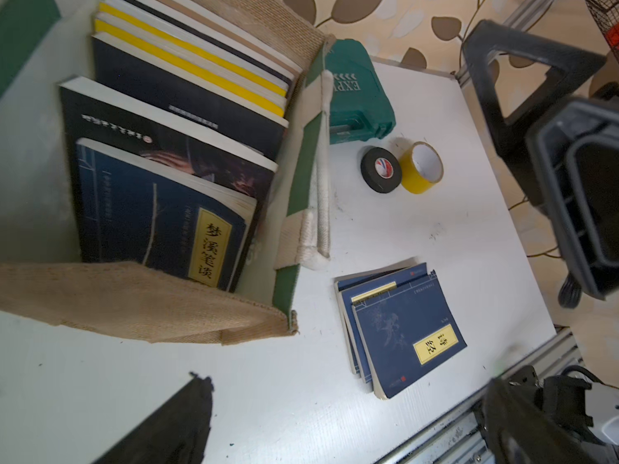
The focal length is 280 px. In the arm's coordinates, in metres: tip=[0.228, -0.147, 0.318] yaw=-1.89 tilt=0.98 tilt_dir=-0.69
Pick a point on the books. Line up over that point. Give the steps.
Books: pixel (408, 332)
Where the gripper would land: (231, 374)
Offset right in the picture: about 0.250 m
Offset up in the picture: about 0.054 m
Picture right, in the arm's axes = (cos(yaw), sin(yaw)) = (cos(-1.89), sin(-1.89)) = (-0.314, -0.949)
Picture up, in the arm's axes = (-sin(yaw), cos(yaw)) = (0.949, -0.314)
Move = offset right * picture right + offset up * picture up = 0.250 * (-0.314, -0.949) + 0.054 * (0.949, -0.314) = (-0.027, -0.254) m
New position = tip + move = (0.228, -0.147) + (-0.027, -0.254) = (0.201, -0.401) m
Distance to move = sqrt((-0.027)^2 + (-0.254)^2) = 0.255 m
Lined up already (within 0.02 m)? 0.255 >= 0.02, so no
